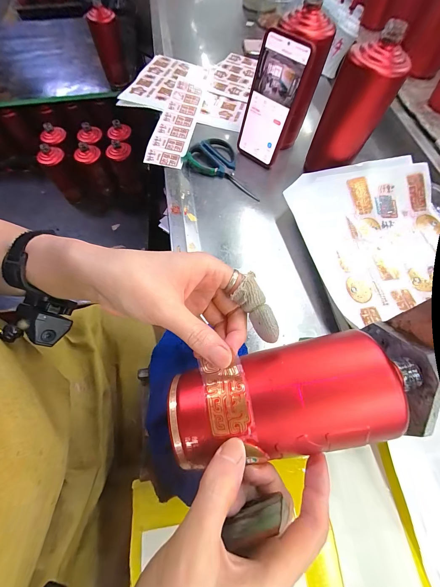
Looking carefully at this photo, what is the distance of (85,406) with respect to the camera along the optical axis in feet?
1.050

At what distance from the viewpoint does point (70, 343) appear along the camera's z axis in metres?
0.371

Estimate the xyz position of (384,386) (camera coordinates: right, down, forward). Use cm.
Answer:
(12.0, 6.8, 18.3)

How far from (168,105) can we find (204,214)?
29.7 centimetres

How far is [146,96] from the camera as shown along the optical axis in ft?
1.777

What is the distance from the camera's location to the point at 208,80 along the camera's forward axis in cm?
60.1

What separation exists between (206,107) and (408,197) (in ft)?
1.435

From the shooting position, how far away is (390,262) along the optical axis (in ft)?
1.251

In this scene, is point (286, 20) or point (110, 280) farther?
point (286, 20)

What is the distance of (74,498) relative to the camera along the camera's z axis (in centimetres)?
25.6

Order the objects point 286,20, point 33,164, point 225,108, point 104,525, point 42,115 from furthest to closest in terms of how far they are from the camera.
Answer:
point 33,164 → point 42,115 → point 225,108 → point 286,20 → point 104,525

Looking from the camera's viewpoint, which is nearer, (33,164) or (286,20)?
(286,20)

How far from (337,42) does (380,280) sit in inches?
24.96

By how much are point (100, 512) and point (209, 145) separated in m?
0.599

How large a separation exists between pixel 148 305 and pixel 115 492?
0.315m

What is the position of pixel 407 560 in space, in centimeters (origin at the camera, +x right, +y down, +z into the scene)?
(17.8, 25.3, 23.8)

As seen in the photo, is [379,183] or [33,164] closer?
[379,183]

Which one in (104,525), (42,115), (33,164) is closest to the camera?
(104,525)

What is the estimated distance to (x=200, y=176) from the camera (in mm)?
459

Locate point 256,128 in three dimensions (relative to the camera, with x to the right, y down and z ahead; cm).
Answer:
(6.5, -29.5, 44.8)

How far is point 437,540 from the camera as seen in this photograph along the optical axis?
245 millimetres

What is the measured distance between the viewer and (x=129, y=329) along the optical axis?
401mm

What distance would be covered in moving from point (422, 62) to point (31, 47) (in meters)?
1.362
